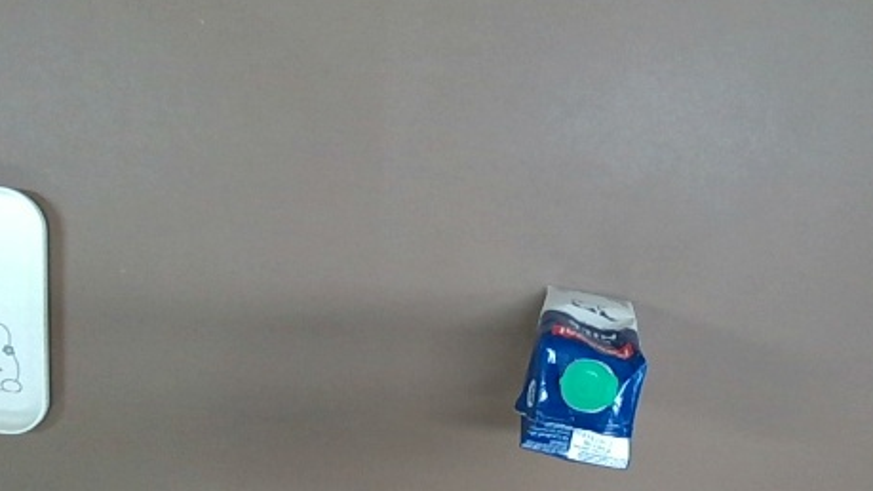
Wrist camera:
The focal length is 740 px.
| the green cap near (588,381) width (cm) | 4 |
